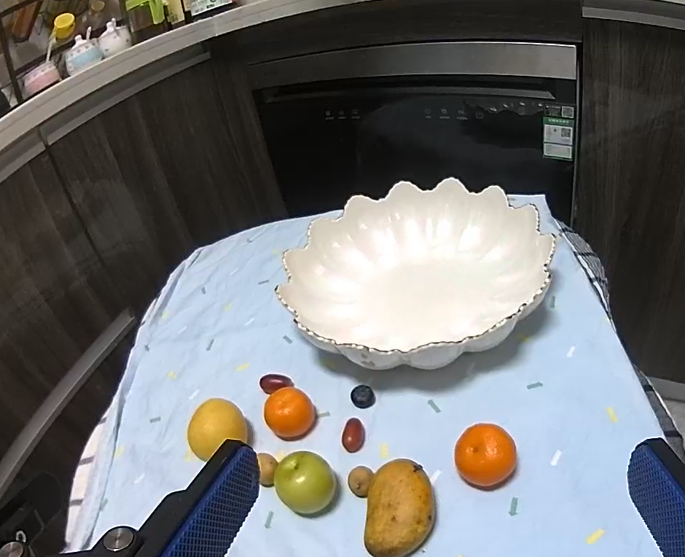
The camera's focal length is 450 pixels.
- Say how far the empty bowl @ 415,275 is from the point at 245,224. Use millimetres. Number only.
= 535
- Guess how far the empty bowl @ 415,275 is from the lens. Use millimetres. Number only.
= 512
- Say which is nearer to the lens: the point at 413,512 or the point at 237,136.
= point at 413,512
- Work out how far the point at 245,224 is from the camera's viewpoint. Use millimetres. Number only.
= 944
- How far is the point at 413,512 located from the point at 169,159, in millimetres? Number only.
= 703
